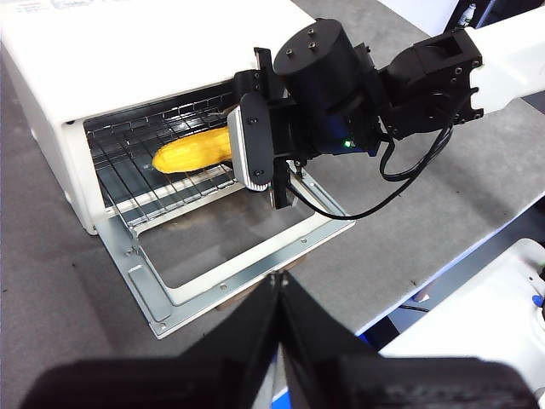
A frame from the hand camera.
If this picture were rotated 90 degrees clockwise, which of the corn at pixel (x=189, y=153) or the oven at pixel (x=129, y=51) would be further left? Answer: the corn
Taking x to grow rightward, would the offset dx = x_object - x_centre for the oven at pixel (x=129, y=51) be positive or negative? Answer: negative
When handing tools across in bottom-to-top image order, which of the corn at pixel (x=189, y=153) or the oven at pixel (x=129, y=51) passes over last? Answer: the oven
